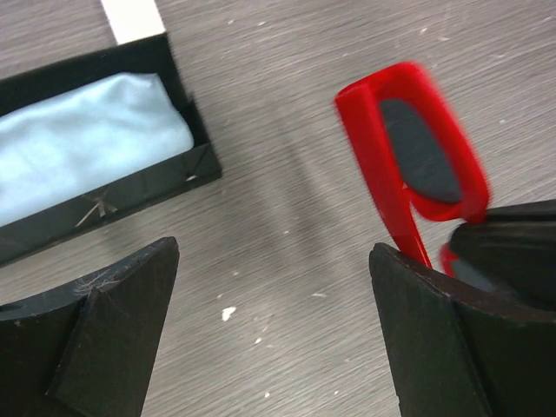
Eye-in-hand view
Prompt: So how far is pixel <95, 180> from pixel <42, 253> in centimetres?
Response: 6 centimeters

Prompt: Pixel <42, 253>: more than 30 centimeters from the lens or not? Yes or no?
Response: No

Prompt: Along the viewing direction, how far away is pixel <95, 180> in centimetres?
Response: 21 centimeters

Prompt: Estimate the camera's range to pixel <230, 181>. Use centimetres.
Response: 23 centimeters

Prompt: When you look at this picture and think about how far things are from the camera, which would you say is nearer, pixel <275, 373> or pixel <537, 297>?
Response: Pixel <537, 297>

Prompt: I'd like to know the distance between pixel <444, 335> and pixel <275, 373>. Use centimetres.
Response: 18 centimeters

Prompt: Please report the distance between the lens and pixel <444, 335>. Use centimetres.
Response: 8 centimeters

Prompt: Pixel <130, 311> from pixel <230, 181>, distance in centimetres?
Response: 14 centimeters

